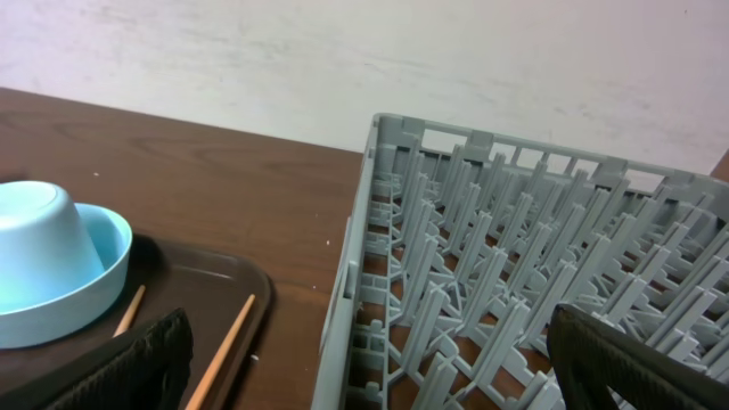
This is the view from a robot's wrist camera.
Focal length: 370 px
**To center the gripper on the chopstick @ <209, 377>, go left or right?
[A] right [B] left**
B

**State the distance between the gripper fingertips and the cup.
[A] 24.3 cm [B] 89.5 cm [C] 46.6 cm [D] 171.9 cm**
A

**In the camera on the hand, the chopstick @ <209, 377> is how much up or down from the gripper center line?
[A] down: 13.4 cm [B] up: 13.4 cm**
A

